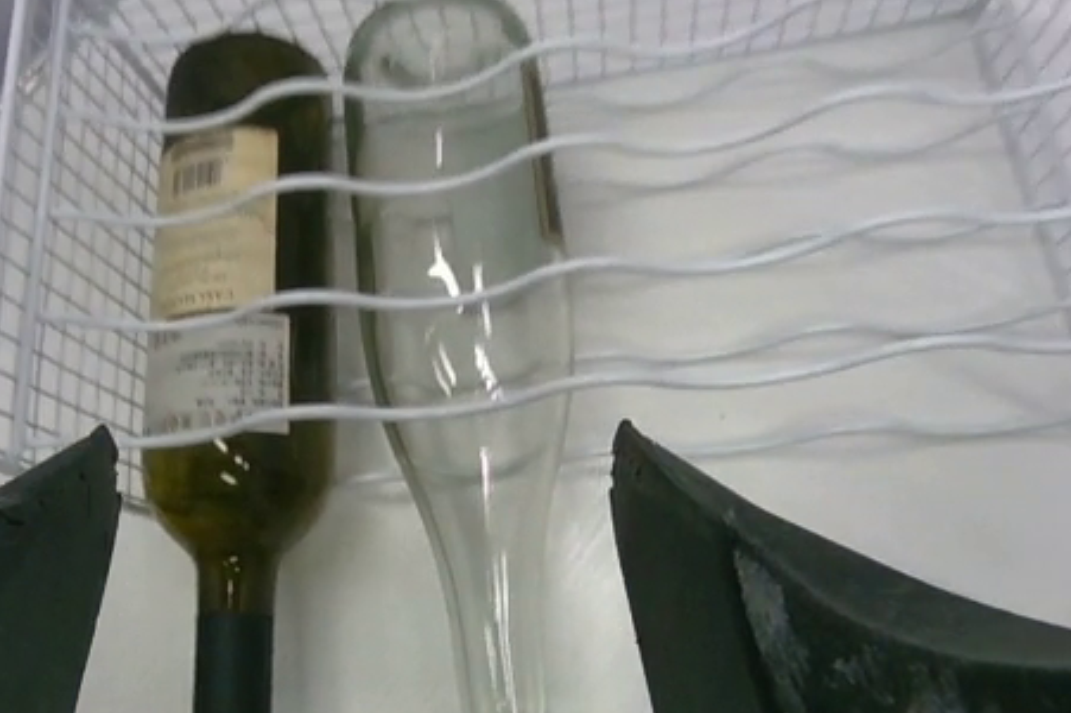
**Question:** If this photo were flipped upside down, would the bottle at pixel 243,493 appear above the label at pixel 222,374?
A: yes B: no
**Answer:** A: yes

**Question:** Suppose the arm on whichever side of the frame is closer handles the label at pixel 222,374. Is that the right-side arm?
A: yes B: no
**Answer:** B: no

